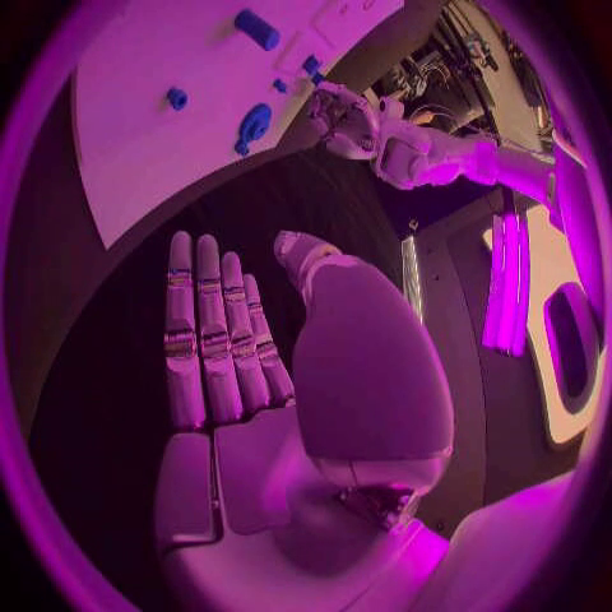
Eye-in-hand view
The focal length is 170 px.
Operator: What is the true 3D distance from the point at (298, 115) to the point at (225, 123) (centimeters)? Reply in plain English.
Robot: The distance from the point at (298, 115) to the point at (225, 123) is 23.7 centimeters.
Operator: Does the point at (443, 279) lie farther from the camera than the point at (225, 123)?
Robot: Yes.
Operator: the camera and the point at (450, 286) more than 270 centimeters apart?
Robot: No.
